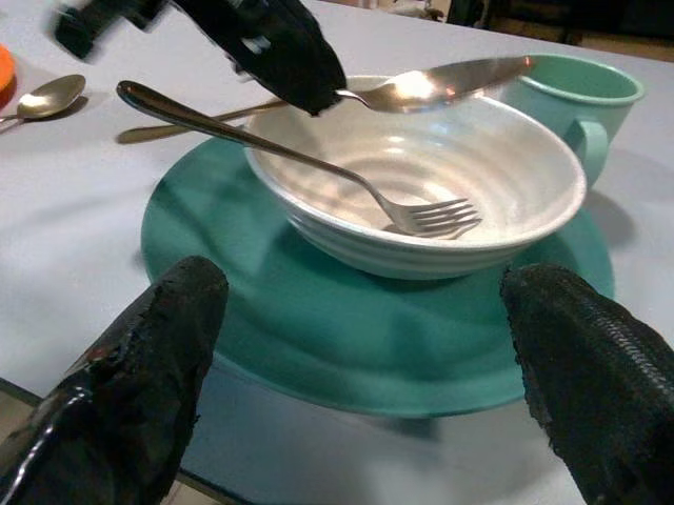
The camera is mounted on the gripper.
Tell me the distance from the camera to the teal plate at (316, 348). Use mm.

Approximately 184 millimetres

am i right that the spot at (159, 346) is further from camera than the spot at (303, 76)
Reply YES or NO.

NO

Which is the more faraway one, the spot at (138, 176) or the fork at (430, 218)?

The spot at (138, 176)

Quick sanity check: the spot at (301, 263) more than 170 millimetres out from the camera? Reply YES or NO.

YES

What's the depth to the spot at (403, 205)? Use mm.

Approximately 242 millimetres

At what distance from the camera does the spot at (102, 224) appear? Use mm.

Approximately 250 millimetres

